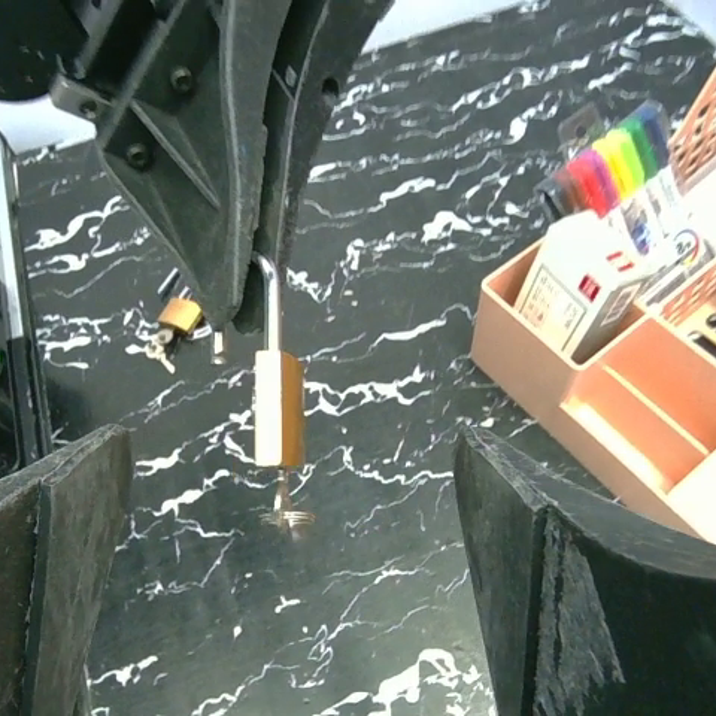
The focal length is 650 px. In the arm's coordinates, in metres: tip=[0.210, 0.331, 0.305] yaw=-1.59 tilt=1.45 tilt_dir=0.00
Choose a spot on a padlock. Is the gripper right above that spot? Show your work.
Padlock: pixel (276, 366)
Where the gripper would land: (360, 652)
Error right in the picture ~ -0.005 m
Error up in the picture ~ 0.027 m
Picture right, in the arm's axes = (cos(yaw), sin(yaw)) = (cos(-1.59), sin(-1.59)) = (-0.019, -1.000)
Picture up, in the arm's axes = (-sin(yaw), cos(yaw)) = (1.000, -0.019)
Move = error right * picture right + error up * picture up = -0.005 * (-0.019, -1.000) + 0.027 * (1.000, -0.019) = (0.027, 0.004) m
Target = tip + move = (0.210, 0.331) + (0.027, 0.004) = (0.237, 0.335) m
Length of the move = sqrt(0.027**2 + 0.004**2) = 0.027 m
Lined up (within 0.02 m)? 0.027 >= 0.02, so no
